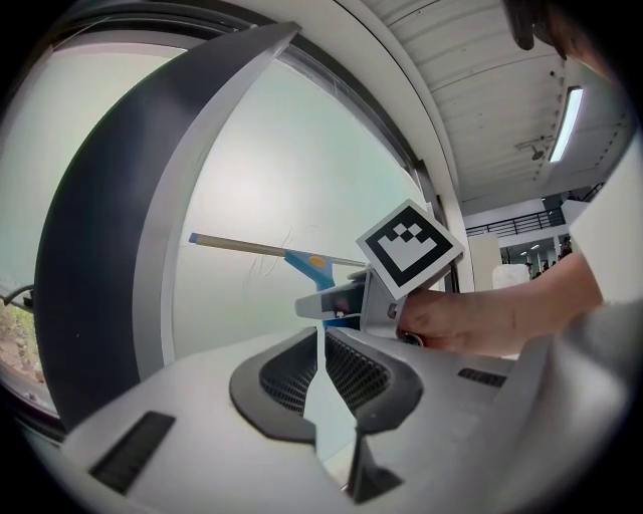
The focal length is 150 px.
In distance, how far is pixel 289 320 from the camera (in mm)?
221

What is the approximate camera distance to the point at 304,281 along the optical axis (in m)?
0.25

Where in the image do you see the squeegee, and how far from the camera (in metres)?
(306,264), 0.216 metres

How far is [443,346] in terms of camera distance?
0.331ft

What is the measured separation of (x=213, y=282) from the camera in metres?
0.17

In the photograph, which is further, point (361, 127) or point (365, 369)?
point (361, 127)

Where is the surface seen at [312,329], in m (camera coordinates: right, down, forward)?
(-0.005, 0.052, 0.098)

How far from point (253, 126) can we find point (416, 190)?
3.966 ft

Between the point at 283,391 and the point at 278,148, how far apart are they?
0.35 m

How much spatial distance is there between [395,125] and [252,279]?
1.59 meters

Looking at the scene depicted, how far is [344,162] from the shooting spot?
1.318 feet

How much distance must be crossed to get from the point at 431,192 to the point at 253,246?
173.6 centimetres

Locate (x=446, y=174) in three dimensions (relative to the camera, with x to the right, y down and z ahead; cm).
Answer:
(162.4, -102.9, 146.9)

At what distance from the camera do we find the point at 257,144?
23.0cm

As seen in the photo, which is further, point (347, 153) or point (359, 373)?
point (347, 153)

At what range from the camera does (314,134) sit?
342mm

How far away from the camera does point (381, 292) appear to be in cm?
11.6

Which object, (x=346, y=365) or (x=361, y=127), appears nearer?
(x=346, y=365)
